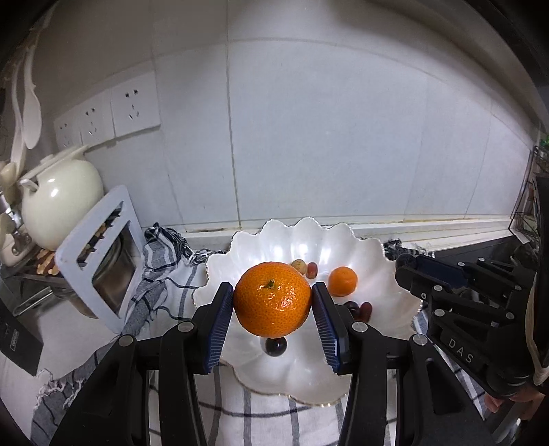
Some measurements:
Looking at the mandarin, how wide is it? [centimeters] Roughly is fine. 4 centimetres
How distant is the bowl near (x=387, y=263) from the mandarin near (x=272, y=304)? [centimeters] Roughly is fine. 26 centimetres
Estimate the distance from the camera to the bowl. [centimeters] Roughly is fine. 29 centimetres
